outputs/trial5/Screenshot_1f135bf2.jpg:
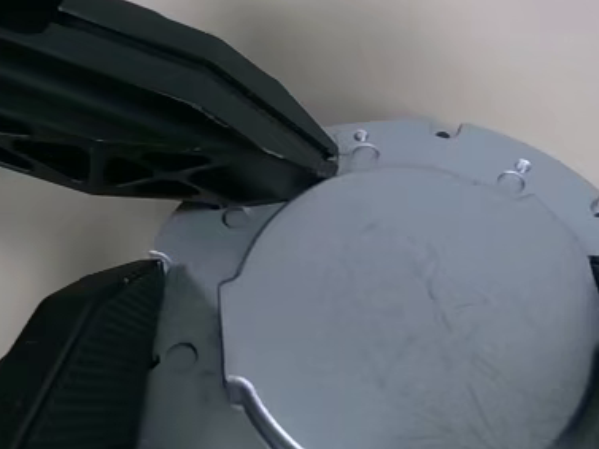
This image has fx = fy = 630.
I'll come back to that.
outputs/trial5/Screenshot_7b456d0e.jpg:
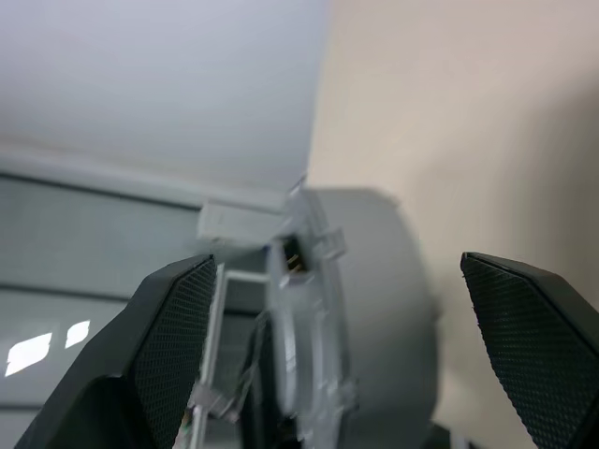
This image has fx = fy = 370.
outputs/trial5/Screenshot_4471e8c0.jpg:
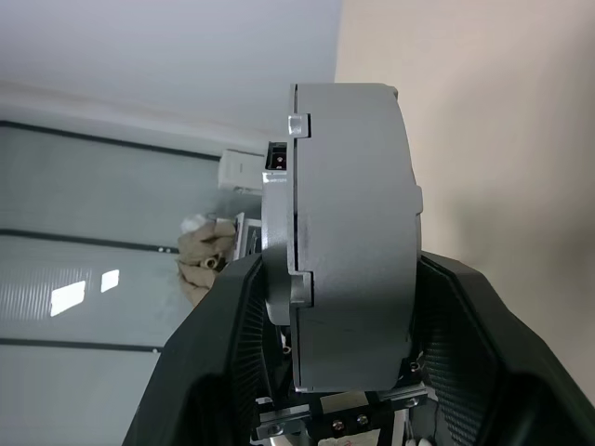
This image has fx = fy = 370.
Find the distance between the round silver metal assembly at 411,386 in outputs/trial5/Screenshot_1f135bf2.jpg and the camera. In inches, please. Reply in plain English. The round silver metal assembly at 411,386 in outputs/trial5/Screenshot_1f135bf2.jpg is at a depth of 3.3 inches.
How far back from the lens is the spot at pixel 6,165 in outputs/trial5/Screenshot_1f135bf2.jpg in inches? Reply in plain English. In camera coordinates, the spot at pixel 6,165 in outputs/trial5/Screenshot_1f135bf2.jpg has a depth of 4.0 inches.
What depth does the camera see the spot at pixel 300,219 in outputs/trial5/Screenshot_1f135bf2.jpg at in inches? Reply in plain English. The spot at pixel 300,219 in outputs/trial5/Screenshot_1f135bf2.jpg has a depth from the camera of 3.8 inches.
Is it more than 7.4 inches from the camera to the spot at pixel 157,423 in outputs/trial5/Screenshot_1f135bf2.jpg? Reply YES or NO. NO
